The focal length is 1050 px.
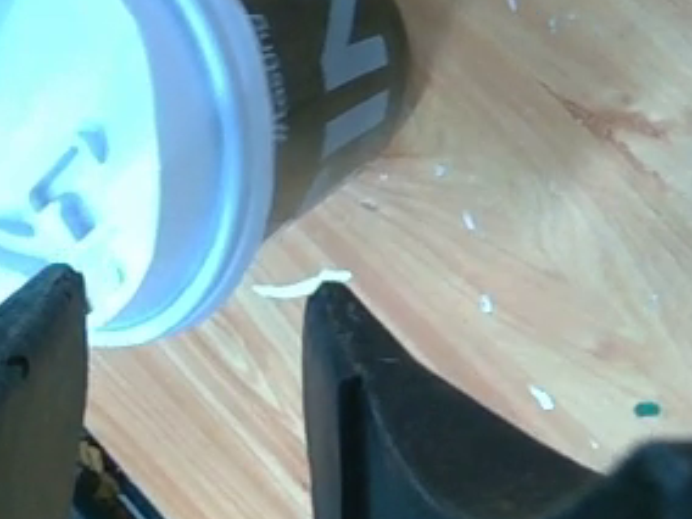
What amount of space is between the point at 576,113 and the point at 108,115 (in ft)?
0.376

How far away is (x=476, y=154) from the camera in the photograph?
25.6 cm

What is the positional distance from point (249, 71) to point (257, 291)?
0.138 metres

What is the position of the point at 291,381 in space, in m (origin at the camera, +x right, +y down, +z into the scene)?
(-0.017, 0.035, 0.308)

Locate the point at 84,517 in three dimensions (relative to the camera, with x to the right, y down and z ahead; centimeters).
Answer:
(-9.6, 9.3, 38.1)

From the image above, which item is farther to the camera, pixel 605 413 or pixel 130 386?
pixel 130 386

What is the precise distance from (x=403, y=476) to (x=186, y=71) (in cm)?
10.2

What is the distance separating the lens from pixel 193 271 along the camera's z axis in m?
0.182

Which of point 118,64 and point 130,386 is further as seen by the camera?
point 130,386

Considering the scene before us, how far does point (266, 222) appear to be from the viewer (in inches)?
7.41

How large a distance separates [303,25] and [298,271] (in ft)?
0.354

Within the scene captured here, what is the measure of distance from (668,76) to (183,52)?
0.371 feet

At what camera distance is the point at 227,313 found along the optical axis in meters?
0.313

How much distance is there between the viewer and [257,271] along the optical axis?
0.302 m

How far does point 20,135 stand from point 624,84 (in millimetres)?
130

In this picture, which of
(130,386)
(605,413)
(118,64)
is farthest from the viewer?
(130,386)

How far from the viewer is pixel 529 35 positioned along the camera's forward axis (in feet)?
0.787

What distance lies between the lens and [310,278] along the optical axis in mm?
294

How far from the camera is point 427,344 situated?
0.280 m

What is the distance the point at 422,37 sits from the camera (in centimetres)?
25.3

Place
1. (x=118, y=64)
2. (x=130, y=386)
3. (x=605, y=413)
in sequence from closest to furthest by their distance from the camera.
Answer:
1. (x=118, y=64)
2. (x=605, y=413)
3. (x=130, y=386)

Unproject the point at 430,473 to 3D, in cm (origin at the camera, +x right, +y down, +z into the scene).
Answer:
(0.6, 1.5, 7.9)
